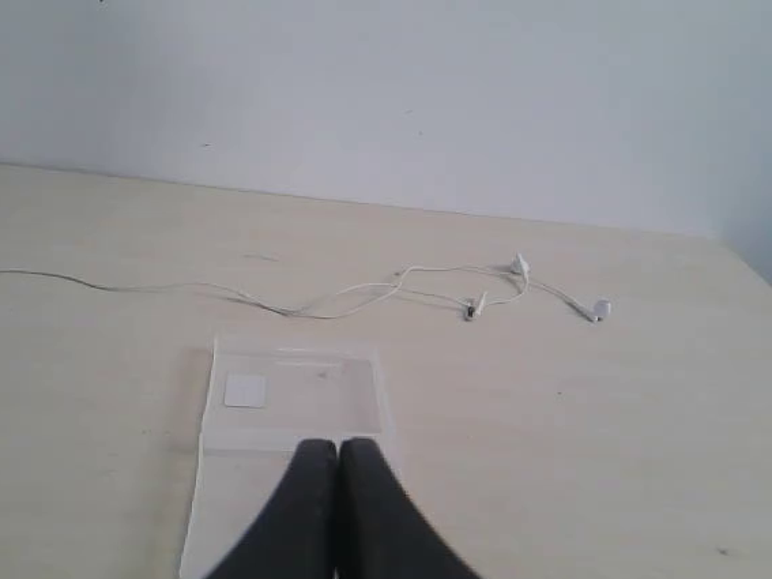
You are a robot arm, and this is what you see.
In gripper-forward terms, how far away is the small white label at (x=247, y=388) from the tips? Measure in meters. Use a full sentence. Along where the gripper points, the separation between its tips and the small white label at (x=247, y=388) is 0.285 m.
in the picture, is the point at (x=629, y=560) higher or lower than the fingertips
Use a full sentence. The point at (x=629, y=560) is lower in the picture.
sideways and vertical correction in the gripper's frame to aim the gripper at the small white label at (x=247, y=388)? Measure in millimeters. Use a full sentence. The sideways and vertical offset from the gripper's axis to the small white label at (x=247, y=388) is 54 mm left and 129 mm down.
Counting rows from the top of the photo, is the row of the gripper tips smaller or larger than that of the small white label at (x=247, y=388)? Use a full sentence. The row number is larger for the gripper tips.
